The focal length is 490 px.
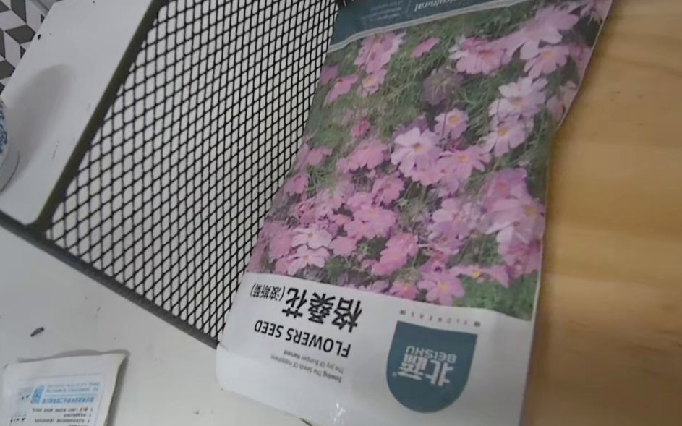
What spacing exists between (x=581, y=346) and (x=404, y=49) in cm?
13.2

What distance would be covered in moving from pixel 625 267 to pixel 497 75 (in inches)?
3.09

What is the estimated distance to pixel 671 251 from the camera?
14.4 cm

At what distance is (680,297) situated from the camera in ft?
0.451

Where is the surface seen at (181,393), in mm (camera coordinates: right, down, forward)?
(-68, 73, 195)

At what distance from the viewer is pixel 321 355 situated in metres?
0.169

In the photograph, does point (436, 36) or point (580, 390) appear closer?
point (580, 390)

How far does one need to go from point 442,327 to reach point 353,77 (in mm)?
117

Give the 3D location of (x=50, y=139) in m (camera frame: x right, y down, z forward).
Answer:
(-0.261, -0.063, 0.407)

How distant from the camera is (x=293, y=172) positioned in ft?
0.714

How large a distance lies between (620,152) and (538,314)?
53 mm

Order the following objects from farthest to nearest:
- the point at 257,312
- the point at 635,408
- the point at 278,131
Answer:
the point at 278,131 > the point at 257,312 > the point at 635,408

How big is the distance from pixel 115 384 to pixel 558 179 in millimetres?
197

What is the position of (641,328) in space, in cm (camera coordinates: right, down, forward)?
(7.5, 2.8, 13.7)

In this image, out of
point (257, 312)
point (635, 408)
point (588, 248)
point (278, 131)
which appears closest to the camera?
point (635, 408)

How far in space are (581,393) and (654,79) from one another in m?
0.095

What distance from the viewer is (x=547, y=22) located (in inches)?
7.64

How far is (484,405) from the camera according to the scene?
0.463 ft

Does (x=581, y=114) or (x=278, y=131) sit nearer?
(x=581, y=114)

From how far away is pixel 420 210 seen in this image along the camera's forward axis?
17.9 centimetres

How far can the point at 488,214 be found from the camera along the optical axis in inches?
6.63

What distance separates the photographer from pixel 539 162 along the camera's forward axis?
17.0cm

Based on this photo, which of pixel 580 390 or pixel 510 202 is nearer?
pixel 580 390
